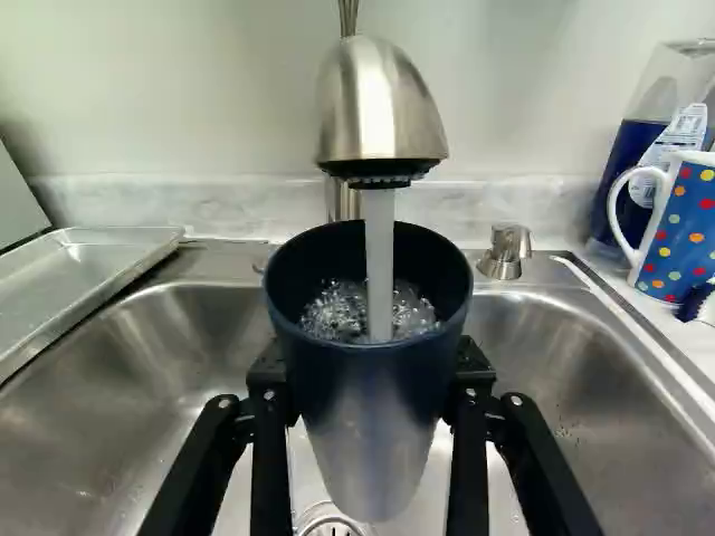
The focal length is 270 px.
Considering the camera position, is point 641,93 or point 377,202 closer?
point 377,202

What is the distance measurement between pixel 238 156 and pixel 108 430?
14.63 inches

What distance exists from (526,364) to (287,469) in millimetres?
336

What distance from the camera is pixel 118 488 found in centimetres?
29.0

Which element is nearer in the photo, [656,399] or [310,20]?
[656,399]

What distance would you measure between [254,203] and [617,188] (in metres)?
0.459

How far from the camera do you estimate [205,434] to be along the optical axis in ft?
0.345

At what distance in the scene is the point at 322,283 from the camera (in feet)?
0.438

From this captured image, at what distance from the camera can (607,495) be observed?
0.247m

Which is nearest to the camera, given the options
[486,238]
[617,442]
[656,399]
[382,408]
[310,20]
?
[382,408]

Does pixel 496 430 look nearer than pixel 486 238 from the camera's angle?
Yes

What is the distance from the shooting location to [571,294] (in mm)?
307

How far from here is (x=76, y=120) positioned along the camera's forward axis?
37.7 centimetres

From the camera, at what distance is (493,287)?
1.047 feet

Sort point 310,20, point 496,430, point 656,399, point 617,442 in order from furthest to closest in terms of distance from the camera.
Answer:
point 310,20 → point 617,442 → point 656,399 → point 496,430

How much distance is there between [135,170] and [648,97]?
2.374 feet

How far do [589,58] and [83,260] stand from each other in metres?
0.731

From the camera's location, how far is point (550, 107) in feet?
1.104

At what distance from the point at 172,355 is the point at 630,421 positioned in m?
0.512

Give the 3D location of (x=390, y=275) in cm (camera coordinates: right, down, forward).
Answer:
(1.0, -0.2, 11.2)

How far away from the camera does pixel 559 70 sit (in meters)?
0.315

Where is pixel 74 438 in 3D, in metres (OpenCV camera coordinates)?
(-0.274, 0.149, 0.239)

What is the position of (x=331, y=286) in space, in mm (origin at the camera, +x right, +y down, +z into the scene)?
(-19, 4, 136)
